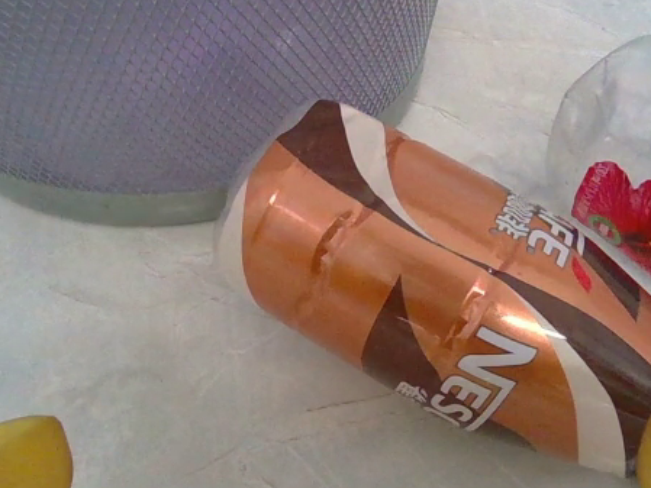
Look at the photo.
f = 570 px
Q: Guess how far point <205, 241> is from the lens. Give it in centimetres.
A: 19.6 cm, roughly.
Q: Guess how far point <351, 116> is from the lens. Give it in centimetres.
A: 14.0 cm, roughly.
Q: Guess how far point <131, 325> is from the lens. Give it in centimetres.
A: 17.7 cm, roughly.
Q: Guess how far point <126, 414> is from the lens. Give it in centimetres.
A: 15.9 cm, roughly.
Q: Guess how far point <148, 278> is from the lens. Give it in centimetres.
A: 18.7 cm, roughly.
